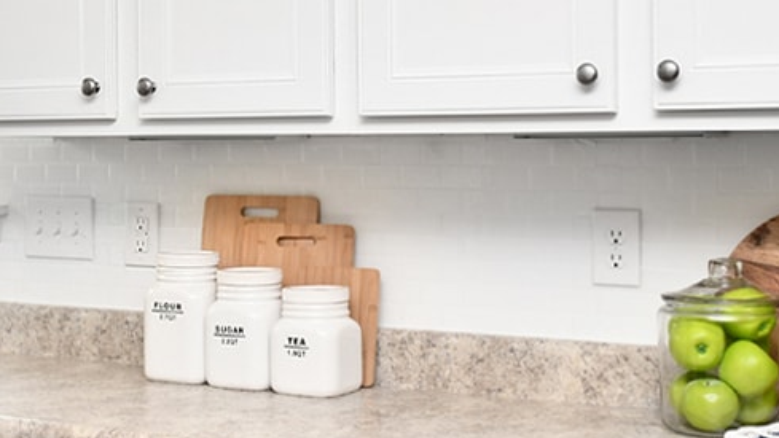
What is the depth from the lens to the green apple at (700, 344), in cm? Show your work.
Opposite edges: (667, 346), (726, 346)
Actual size parallel to the image plane ~ 8.9 cm
Size in pixels = 726 - 667 = 59 px
Focal length ~ 1420 px
Distance from the camera = focal length * actual size / size in pixels = 1420 * 8.9 / 59 = 214.2 cm
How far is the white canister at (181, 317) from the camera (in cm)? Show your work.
Opposite edges: (185, 250), (170, 383)
Actual size parallel to the image plane ~ 25.2 cm
Size in pixels = sqrt((185 - 170)**2 + (383 - 250)**2) = 134 px
Distance from the camera = focal length * actual size / size in pixels = 1420 * 25.2 / 134 = 267.0 cm
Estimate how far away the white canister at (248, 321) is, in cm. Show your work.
Opposite edges: (248, 266), (234, 390)
Actual size parallel to the image plane ~ 22.8 cm
Size in pixels = sqrt((248 - 234)**2 + (390 - 266)**2) = 125 px
Distance from the camera = focal length * actual size / size in pixels = 1420 * 22.8 / 125 = 259.0 cm
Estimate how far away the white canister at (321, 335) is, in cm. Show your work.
Opposite edges: (316, 285), (316, 398)
Actual size parallel to the image plane ~ 20.1 cm
Size in pixels = 398 - 285 = 113 px
Distance from the camera = focal length * actual size / size in pixels = 1420 * 20.1 / 113 = 252.6 cm
